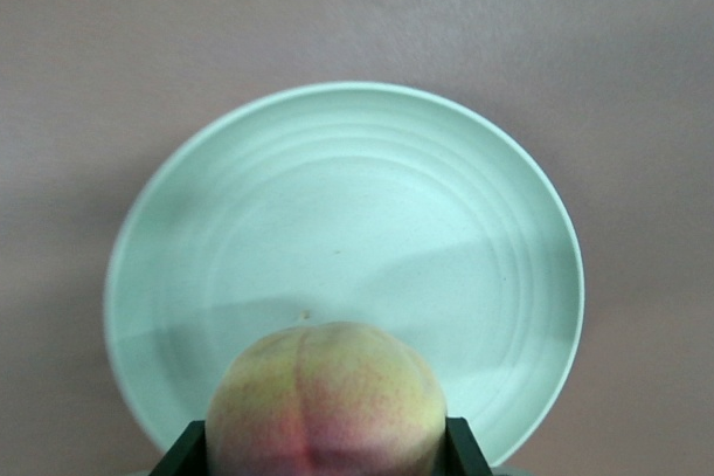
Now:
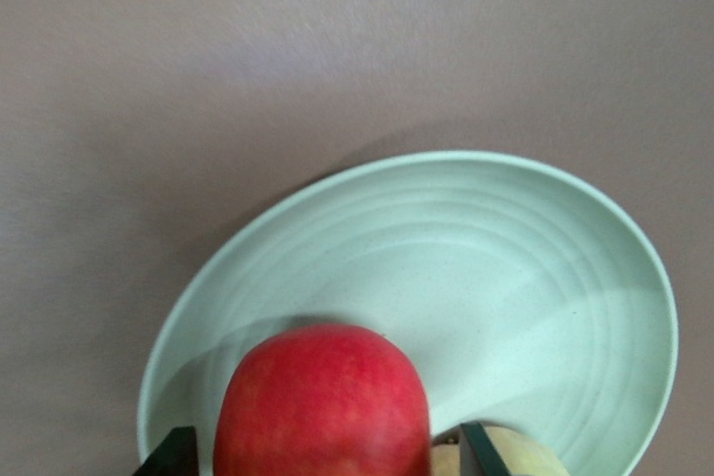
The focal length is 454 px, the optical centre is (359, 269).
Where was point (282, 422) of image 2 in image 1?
moved
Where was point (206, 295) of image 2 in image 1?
[203, 161]
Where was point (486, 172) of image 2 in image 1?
[445, 121]
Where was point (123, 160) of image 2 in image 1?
[169, 43]
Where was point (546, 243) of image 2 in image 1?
[487, 203]
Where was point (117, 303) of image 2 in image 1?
[129, 160]
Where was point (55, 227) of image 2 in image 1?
[101, 82]
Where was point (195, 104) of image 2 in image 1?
[236, 15]
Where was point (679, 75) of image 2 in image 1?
[617, 97]
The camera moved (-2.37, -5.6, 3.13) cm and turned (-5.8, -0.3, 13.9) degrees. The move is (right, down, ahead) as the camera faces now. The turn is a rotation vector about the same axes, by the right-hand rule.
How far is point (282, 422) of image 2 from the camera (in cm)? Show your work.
In image 1: it moved, so can't triangulate
Depth by eye ≈ 11.9 cm
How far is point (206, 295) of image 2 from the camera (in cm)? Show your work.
In image 1: (203, 161)
Lens distortion: small
Corrected for the turn = (203, 161) rotated by (5.8, 0.3, -13.9) degrees = (174, 154)
Disparity in y = 154 - 295 = -141 px
Pixels from centre = 154 - 269 = -115 px
Depth = (focal length · move down - pixels from centre · move ahead) / disparity = (454 · (-5.6) - (-115) · 3.13) / (-141) = (-2542.4 - (-359.95)) / (-141) = -2182.45 / (-141) = 15.5 cm
